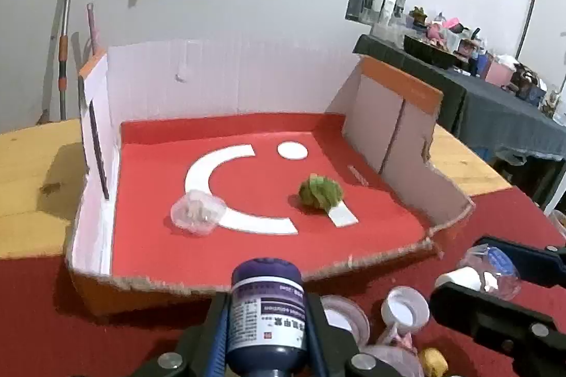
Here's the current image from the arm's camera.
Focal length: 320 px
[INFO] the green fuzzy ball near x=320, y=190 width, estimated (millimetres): 37
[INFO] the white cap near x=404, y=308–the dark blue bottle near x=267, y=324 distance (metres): 0.137
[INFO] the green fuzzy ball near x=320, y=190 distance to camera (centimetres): 25.0
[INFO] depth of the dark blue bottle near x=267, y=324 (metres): 0.095
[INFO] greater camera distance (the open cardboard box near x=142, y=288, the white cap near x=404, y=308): white cap
